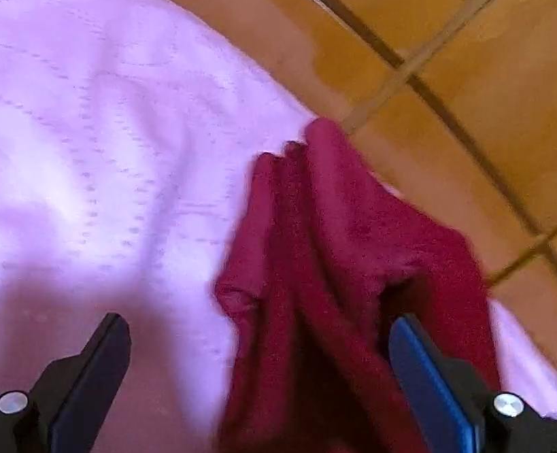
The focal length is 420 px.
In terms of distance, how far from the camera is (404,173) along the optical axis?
2.032 feet

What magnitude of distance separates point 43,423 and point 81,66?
0.245m

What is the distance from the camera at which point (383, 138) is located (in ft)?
1.958

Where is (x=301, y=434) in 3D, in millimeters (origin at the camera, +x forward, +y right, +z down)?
(170, 11, 92)

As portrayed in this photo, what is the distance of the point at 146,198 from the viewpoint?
0.216 m

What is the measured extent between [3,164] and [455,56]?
1.822ft

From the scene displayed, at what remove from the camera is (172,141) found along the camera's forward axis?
0.869ft

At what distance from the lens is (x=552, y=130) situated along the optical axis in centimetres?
53.8

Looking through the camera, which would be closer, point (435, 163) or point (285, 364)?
point (285, 364)

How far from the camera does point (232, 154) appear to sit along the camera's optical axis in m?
0.319

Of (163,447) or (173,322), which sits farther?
(173,322)

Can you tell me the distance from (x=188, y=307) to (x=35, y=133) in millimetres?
117

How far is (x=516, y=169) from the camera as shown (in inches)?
22.93

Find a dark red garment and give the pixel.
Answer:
(347, 303)

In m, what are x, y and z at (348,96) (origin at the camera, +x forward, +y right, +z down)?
(0.571, 0.100, -0.184)

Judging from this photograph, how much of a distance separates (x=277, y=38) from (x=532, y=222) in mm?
507

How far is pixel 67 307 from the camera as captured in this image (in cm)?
14.6

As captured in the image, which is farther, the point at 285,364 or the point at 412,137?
the point at 412,137
